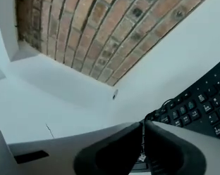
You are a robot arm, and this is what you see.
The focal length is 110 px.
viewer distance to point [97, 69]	0.58 m
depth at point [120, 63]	0.50 m
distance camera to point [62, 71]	0.62 m
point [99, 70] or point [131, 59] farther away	point [99, 70]
